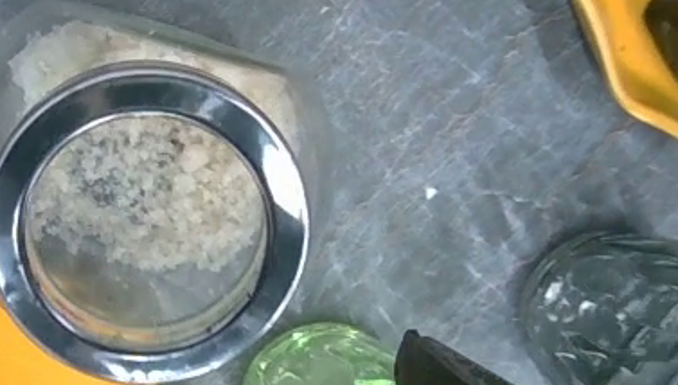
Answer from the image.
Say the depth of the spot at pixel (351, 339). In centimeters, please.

28 cm

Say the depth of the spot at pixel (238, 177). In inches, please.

6 in

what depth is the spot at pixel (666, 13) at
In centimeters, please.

27 cm

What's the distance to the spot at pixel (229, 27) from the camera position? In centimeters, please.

25 cm

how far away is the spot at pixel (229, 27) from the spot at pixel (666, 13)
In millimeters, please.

135 mm

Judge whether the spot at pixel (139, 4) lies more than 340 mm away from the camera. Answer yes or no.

No

